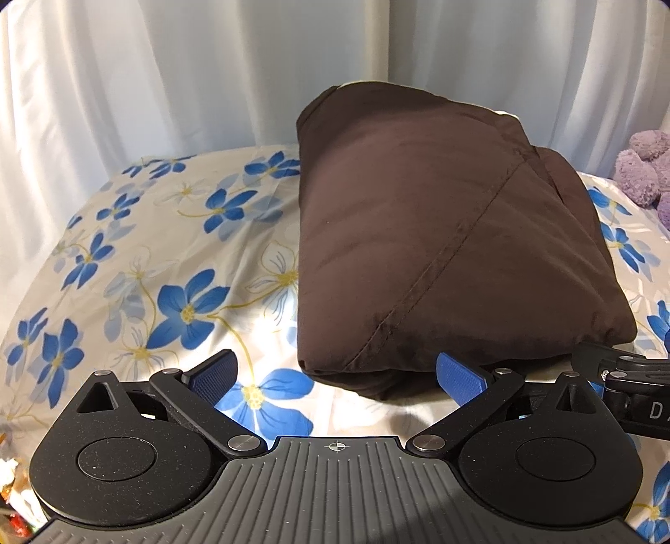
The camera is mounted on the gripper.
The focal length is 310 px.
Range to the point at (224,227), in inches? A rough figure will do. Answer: Close to 16 in.
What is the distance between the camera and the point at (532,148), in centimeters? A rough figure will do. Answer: About 30 cm.
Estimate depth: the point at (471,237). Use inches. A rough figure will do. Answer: 8 in, roughly.
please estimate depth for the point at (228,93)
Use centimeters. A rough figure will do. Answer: Its depth is about 51 cm.
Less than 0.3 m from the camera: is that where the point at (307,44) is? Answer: Nope
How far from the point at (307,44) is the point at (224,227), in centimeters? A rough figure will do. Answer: Estimated: 38 cm.
